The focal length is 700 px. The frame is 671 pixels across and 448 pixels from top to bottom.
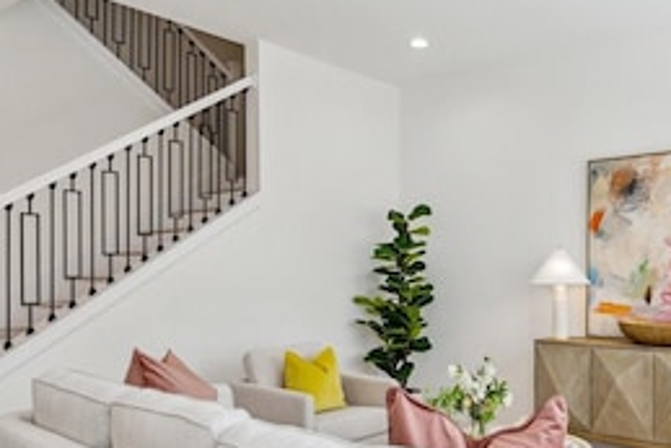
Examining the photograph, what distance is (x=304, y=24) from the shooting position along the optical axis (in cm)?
487

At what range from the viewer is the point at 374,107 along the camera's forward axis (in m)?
6.02

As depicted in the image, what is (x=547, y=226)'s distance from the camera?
4973mm

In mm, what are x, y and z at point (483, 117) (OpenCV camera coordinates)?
(1199, -837, 5468)

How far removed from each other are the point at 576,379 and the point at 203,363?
250 centimetres

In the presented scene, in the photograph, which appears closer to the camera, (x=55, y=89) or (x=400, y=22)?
(x=400, y=22)

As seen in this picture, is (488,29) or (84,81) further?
(84,81)

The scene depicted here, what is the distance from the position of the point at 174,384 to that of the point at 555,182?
306 centimetres

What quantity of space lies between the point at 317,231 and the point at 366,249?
1.79 ft

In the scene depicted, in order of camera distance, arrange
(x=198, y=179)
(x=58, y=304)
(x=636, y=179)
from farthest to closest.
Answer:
1. (x=198, y=179)
2. (x=58, y=304)
3. (x=636, y=179)

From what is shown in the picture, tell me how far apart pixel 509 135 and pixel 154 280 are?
2.74 meters

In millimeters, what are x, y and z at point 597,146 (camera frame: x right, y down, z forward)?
(1859, -550, 4706)

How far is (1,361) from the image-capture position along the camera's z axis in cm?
412

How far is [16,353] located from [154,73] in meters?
3.13

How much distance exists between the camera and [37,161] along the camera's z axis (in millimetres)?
5596

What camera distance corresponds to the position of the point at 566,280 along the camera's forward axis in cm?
451

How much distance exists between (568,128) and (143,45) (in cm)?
381

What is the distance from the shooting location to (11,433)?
2.48 m

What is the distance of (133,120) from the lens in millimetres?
6189

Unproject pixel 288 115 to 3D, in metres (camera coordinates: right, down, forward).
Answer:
(-0.30, -0.80, 5.43)

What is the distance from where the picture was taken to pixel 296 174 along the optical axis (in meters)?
5.45

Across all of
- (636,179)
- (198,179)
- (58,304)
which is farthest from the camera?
(198,179)
